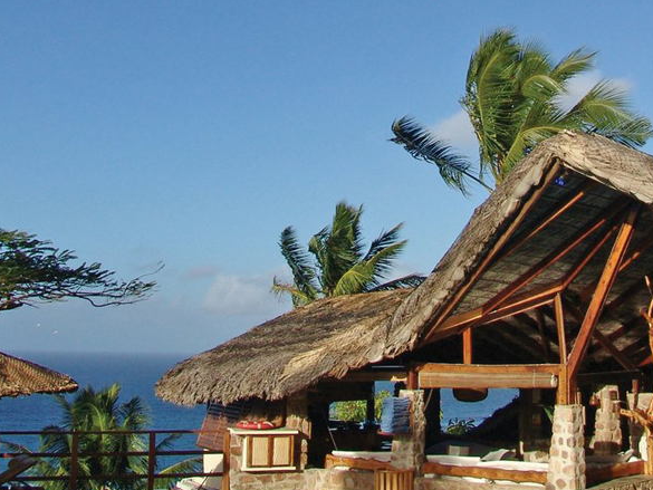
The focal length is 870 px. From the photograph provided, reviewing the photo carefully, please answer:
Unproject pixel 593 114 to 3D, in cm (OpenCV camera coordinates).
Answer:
(608, -298, 1948)

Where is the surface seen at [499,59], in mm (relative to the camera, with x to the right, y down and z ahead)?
(3848, -4125, 19146)

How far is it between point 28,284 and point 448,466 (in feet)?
52.6

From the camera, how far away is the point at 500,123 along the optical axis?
19575 millimetres

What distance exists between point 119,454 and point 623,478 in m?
6.62

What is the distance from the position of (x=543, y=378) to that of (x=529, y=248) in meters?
1.62

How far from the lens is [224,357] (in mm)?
14197

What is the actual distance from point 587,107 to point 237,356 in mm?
10440

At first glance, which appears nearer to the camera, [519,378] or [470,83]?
[519,378]

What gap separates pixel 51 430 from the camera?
1836 cm

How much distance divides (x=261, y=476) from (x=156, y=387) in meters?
2.72

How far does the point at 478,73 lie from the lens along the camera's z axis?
64.4 feet

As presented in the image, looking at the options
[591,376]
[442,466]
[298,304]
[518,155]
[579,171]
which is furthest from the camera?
[298,304]

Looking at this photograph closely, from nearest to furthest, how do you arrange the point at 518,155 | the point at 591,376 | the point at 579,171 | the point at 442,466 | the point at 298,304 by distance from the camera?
the point at 579,171 < the point at 442,466 < the point at 591,376 < the point at 518,155 < the point at 298,304

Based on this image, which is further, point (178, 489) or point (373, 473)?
point (178, 489)

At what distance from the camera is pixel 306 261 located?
86.3 feet

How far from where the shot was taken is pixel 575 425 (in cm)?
995

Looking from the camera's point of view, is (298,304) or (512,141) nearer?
(512,141)

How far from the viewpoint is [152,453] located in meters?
12.2

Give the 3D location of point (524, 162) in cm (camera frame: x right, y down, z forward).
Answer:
(224, -94, 977)

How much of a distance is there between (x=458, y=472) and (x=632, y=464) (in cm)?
233

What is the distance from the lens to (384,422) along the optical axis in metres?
11.5

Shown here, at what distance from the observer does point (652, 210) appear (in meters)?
9.33
